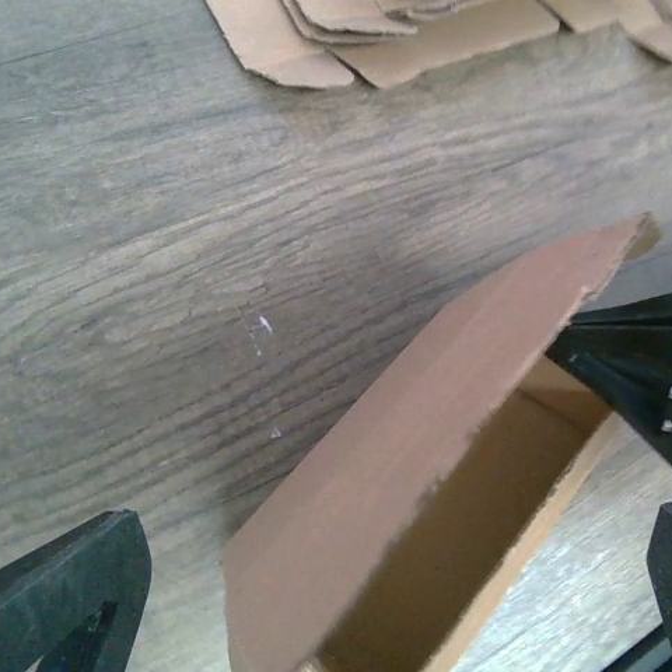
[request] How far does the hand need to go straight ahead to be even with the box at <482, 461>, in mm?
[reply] 176 millimeters.
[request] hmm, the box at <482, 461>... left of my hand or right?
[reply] Right.
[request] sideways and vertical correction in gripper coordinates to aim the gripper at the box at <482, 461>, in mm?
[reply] 47 millimeters right, 117 millimeters down.
